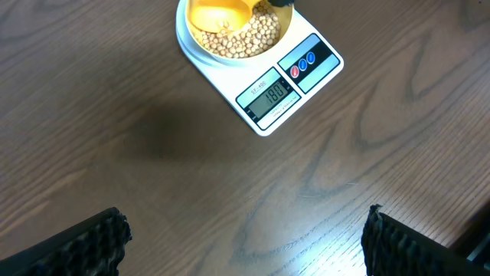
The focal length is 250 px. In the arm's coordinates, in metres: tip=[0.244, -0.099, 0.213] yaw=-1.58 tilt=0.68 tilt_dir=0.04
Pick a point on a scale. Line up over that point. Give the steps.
Scale: at (266, 87)
Spot straight below the gripper: (252, 204)
Gap right in the picture ≈ 0.017 m
Gap up in the picture ≈ 0.145 m
Picture right, in the arm's axes = (cos(yaw), sin(yaw)) = (cos(-1.58), sin(-1.58)) = (-0.009, -1.000)
Picture up, in the arm's axes = (-sin(yaw), cos(yaw)) = (1.000, -0.009)
Move = gap right · picture right + gap up · picture up = 0.017 · (-0.009, -1.000) + 0.145 · (1.000, -0.009) = (0.145, -0.018) m
Target = tip + move = (0.244, -0.099) + (0.145, -0.018) = (0.389, -0.117) m
Distance to move = √(0.145² + (-0.018)²) = 0.146 m
Lined up to begin with (within 0.02 m)? 0.146 ≥ 0.02, so no
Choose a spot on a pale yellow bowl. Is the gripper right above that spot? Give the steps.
Pale yellow bowl: at (283, 11)
Spot straight below the gripper: (252, 204)
Gap right in the picture ≈ 0.040 m
Gap up in the picture ≈ 0.238 m
Picture right, in the arm's axes = (cos(yaw), sin(yaw)) = (cos(-1.58), sin(-1.58)) = (-0.009, -1.000)
Picture up, in the arm's axes = (-sin(yaw), cos(yaw)) = (1.000, -0.009)
Move = gap right · picture right + gap up · picture up = 0.040 · (-0.009, -1.000) + 0.238 · (1.000, -0.009) = (0.238, -0.042) m
Target = tip + move = (0.244, -0.099) + (0.238, -0.042) = (0.482, -0.141) m
Distance to move = √(0.238² + (-0.042)²) = 0.242 m
Lined up (within 0.02 m)? 0.242 ≥ 0.02, so no
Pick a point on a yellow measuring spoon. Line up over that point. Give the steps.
Yellow measuring spoon: at (215, 14)
Spot straight below the gripper: (252, 204)
Gap right in the picture ≈ -0.045 m
Gap up in the picture ≈ 0.227 m
Picture right, in the arm's axes = (cos(yaw), sin(yaw)) = (cos(-1.58), sin(-1.58)) = (-0.009, -1.000)
Picture up, in the arm's axes = (-sin(yaw), cos(yaw)) = (1.000, -0.009)
Move = gap right · picture right + gap up · picture up = -0.045 · (-0.009, -1.000) + 0.227 · (1.000, -0.009) = (0.227, 0.043) m
Target = tip + move = (0.244, -0.099) + (0.227, 0.043) = (0.471, -0.056) m
Distance to move = √(0.227² + 0.043²) = 0.231 m
Lined up to begin with (within 0.02 m)? 0.231 ≥ 0.02, so no
